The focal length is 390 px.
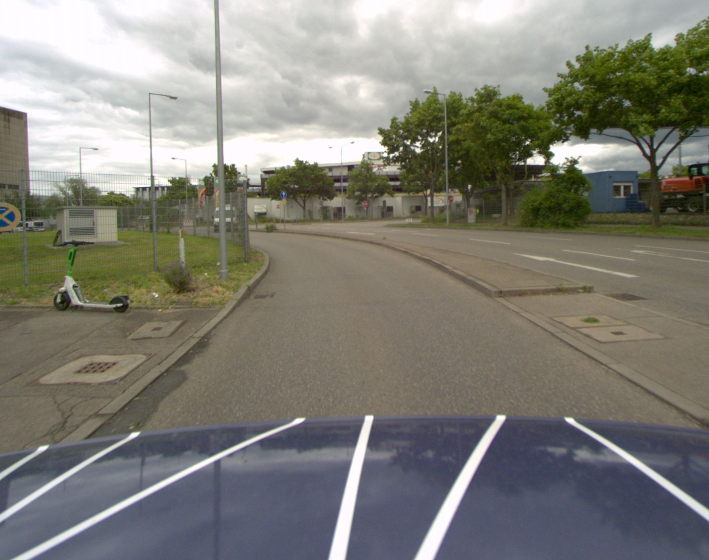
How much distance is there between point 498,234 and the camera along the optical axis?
2283 centimetres

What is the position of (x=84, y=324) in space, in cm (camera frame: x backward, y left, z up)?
(-652, 424, -66)

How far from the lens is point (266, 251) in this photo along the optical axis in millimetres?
17811

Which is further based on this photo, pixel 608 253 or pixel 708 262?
pixel 608 253

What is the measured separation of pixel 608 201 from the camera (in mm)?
26208

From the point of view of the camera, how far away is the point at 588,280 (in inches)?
339

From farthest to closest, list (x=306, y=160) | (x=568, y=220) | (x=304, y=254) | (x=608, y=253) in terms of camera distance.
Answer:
(x=306, y=160)
(x=568, y=220)
(x=304, y=254)
(x=608, y=253)

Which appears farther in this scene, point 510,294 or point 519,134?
point 519,134

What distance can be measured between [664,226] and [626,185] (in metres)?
6.93

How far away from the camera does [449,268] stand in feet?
33.5

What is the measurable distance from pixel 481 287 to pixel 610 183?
2481 cm

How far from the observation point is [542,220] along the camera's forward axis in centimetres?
2347

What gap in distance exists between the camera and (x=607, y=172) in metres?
25.9

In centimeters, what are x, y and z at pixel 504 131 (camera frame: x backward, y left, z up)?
(-2382, -977, 963)

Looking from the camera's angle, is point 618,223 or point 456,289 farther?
point 618,223

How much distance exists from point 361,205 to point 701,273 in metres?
66.4

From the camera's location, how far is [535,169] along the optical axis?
63035mm

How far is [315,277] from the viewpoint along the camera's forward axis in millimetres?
10628

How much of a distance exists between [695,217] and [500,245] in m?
13.3

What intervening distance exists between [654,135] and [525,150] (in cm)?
1071

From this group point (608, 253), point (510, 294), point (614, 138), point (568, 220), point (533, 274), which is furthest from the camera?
point (568, 220)

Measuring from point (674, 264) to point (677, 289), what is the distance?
3750 mm

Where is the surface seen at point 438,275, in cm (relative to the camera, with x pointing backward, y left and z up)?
(-998, -216, 16)
